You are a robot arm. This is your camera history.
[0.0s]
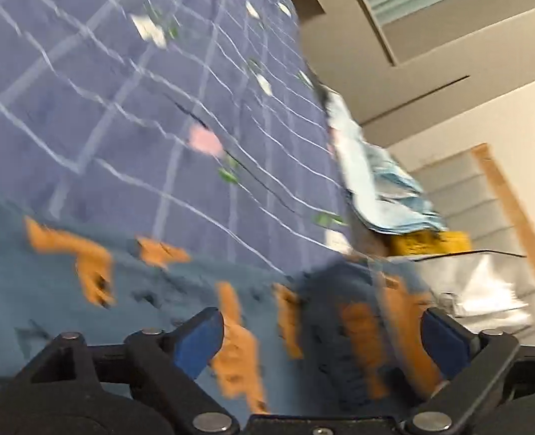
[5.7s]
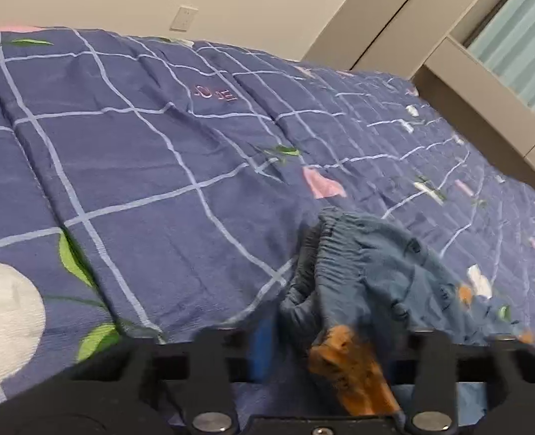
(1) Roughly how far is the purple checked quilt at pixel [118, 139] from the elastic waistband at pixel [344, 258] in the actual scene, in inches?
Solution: It comes to 5.2in.
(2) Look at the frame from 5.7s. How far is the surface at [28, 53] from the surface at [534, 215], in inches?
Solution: ~47.6in
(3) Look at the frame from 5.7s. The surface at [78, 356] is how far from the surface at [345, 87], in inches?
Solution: Looks like 22.4in.
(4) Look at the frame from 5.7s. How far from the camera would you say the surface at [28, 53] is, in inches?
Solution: 7.6in from the camera.
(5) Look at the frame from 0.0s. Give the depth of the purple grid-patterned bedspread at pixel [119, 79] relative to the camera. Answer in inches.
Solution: 10.9in from the camera.
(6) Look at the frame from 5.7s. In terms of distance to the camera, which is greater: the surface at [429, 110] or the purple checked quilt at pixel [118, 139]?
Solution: The surface at [429, 110].
